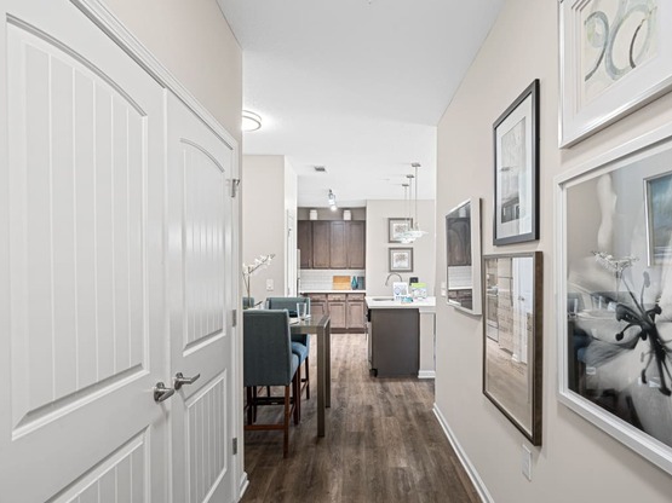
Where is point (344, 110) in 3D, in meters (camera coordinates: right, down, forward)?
(0.06, -1.14, 3.46)

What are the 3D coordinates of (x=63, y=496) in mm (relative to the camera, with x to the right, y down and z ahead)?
(-617, 555, 944)

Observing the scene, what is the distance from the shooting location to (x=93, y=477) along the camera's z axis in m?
1.05

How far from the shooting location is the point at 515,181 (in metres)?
1.92

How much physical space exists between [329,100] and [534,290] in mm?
2197

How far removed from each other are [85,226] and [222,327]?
1163 millimetres

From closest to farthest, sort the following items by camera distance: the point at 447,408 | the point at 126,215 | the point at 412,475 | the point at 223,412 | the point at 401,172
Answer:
the point at 126,215, the point at 223,412, the point at 412,475, the point at 447,408, the point at 401,172

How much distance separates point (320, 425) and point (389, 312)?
204 centimetres

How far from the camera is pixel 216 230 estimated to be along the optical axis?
1.99 metres

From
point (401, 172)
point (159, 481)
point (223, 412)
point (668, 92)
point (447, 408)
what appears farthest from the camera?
point (401, 172)

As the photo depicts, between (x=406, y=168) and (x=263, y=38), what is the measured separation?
3.56 m

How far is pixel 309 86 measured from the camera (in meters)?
2.99

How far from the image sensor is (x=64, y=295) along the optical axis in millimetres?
946

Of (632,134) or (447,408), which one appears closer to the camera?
(632,134)

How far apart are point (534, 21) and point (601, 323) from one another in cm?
123

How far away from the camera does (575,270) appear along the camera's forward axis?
4.50 feet

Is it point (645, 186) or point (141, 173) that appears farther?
point (141, 173)

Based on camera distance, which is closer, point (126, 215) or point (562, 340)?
point (126, 215)

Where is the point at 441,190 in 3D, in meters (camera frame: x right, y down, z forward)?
(0.89, -0.52, 3.69)

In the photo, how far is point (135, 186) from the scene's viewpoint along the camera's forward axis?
1.25 m

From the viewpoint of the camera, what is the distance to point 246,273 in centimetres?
411

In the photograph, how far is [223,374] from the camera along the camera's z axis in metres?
2.14

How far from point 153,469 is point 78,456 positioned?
45 cm
